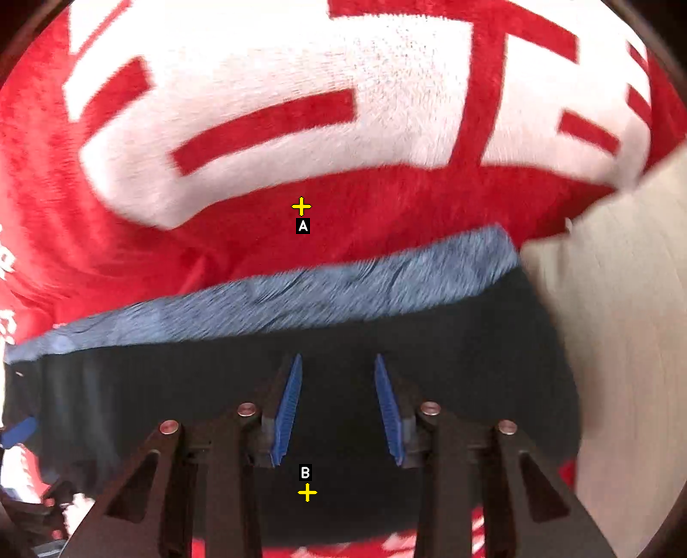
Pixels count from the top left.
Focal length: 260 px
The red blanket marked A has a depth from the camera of 13 centimeters.
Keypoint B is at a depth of 11 centimeters.
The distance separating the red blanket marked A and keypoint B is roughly 15 centimeters.
